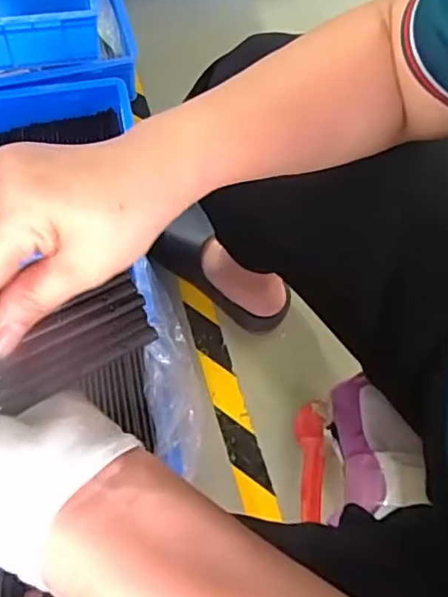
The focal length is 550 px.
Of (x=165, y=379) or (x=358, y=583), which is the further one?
(x=165, y=379)

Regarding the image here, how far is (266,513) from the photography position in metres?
0.747

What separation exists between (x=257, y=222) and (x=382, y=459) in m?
0.234

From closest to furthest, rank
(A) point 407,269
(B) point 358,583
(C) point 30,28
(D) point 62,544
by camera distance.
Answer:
(D) point 62,544
(B) point 358,583
(A) point 407,269
(C) point 30,28

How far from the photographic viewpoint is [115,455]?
0.237 m

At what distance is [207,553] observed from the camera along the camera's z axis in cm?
23.6

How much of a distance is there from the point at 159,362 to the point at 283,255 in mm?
239

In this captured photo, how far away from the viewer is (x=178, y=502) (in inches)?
9.51

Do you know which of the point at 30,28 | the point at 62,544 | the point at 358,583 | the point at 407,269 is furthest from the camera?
the point at 30,28

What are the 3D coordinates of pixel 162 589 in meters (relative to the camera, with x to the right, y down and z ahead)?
(-0.025, 0.103, 0.220)

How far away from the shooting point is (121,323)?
301 mm

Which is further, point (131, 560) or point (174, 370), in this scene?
point (174, 370)

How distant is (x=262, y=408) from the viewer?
31.11 inches

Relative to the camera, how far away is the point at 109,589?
216mm

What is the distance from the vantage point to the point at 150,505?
9.23 inches

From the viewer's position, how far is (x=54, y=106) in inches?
34.02

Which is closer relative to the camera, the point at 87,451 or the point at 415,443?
the point at 87,451

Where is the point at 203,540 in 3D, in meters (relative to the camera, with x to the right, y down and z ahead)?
(-0.010, 0.093, 0.238)

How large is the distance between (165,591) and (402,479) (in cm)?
35.0

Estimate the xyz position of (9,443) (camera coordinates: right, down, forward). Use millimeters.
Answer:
(-87, 57, 224)

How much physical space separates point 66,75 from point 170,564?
82.6 cm

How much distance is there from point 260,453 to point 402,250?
0.393 meters

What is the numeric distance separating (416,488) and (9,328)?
1.308ft
